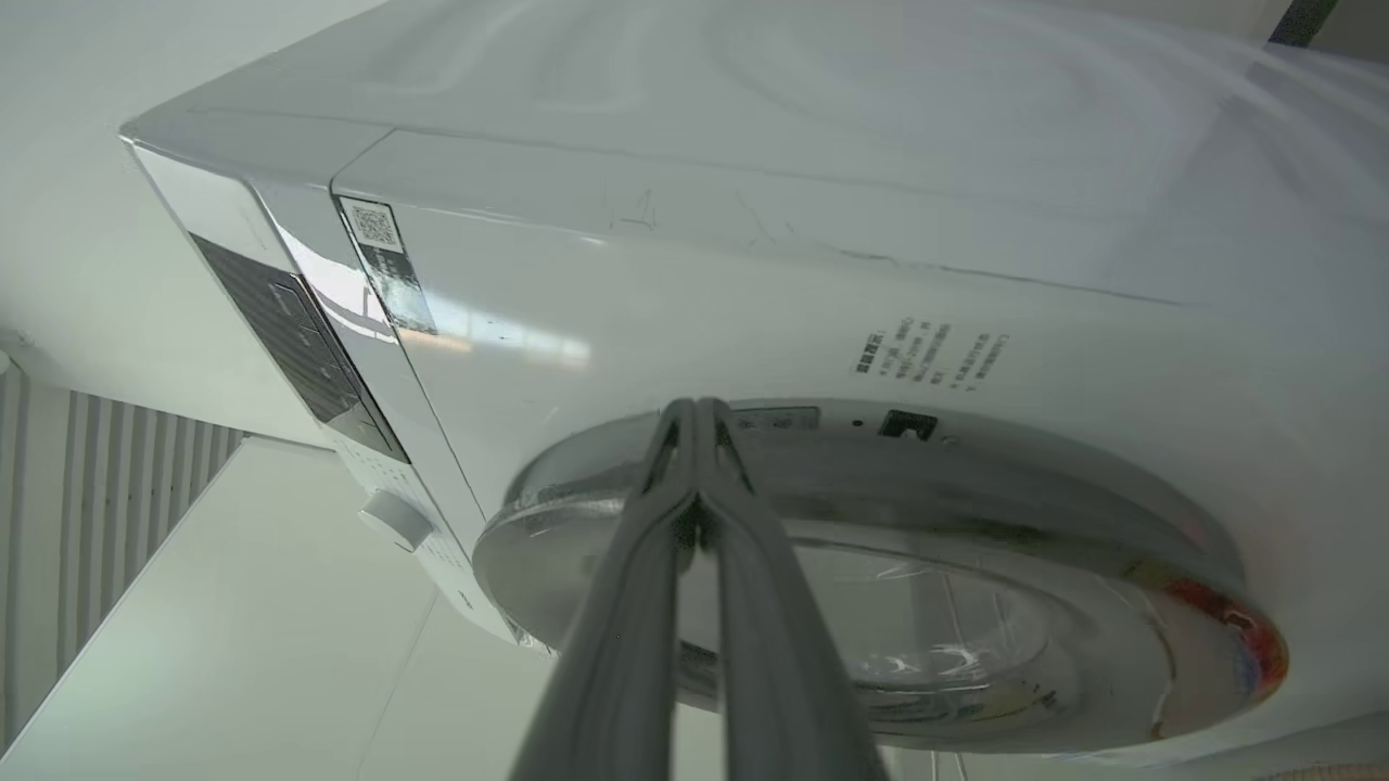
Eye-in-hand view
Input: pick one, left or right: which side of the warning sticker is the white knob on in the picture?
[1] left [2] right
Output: [1]
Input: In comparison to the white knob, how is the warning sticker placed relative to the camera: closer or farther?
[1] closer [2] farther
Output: [1]
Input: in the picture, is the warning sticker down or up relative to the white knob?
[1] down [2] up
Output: [2]
